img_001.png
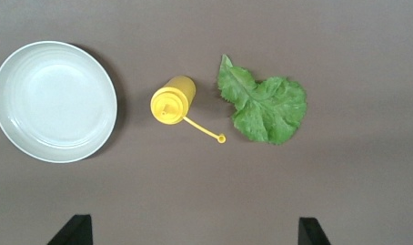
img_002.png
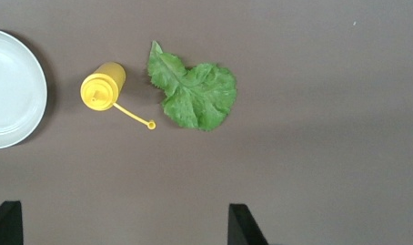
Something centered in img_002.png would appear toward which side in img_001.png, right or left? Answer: right
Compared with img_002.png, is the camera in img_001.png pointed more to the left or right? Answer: left
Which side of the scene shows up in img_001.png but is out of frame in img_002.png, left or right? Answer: left
